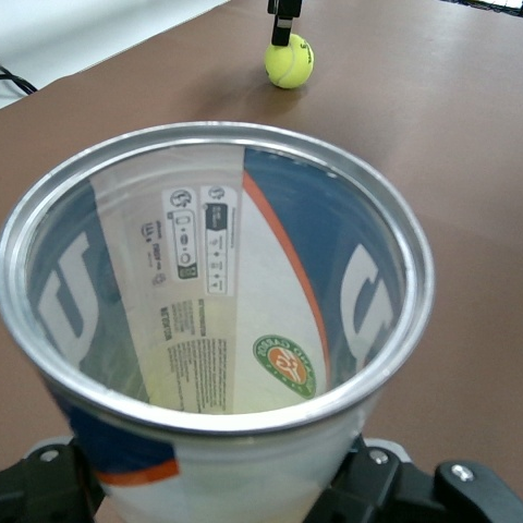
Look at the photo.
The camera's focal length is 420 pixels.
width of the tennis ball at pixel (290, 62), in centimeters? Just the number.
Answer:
6.3
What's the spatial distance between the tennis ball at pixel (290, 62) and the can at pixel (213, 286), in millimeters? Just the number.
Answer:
471
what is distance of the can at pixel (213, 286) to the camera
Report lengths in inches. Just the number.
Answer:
6.7
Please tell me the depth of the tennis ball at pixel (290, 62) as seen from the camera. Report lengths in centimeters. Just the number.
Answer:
54.9
